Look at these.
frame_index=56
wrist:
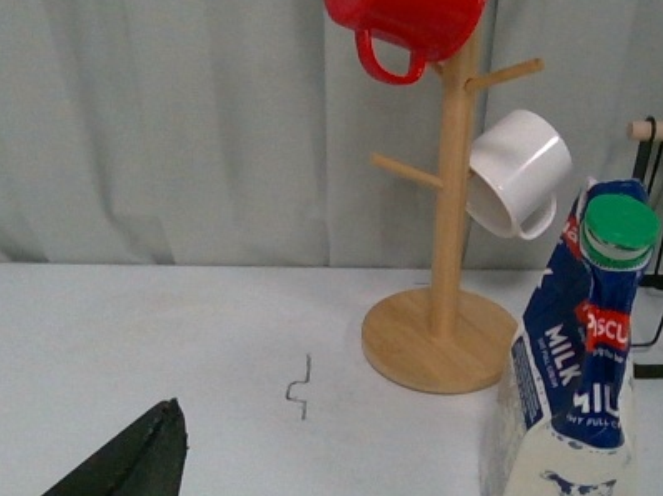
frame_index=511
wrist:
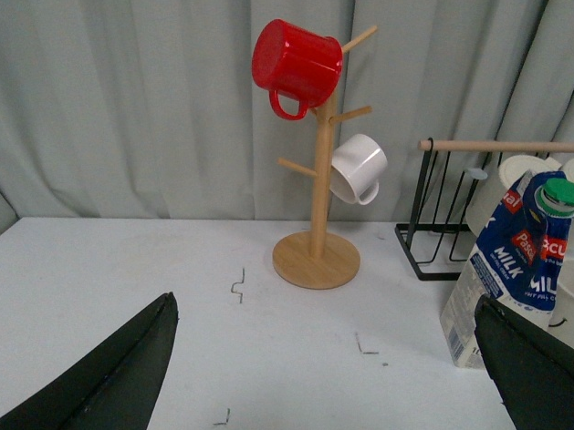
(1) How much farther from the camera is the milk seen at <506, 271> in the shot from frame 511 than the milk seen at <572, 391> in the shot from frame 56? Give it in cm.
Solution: 4.8 cm.
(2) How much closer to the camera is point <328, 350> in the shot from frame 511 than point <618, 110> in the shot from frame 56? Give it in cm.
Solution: 11.6 cm.
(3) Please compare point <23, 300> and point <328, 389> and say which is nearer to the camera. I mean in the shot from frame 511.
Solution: Point <328, 389>.
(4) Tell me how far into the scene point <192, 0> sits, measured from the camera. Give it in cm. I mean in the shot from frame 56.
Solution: Approx. 47.5 cm.
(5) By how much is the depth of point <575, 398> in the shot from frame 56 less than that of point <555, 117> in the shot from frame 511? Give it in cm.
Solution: 22.8 cm.
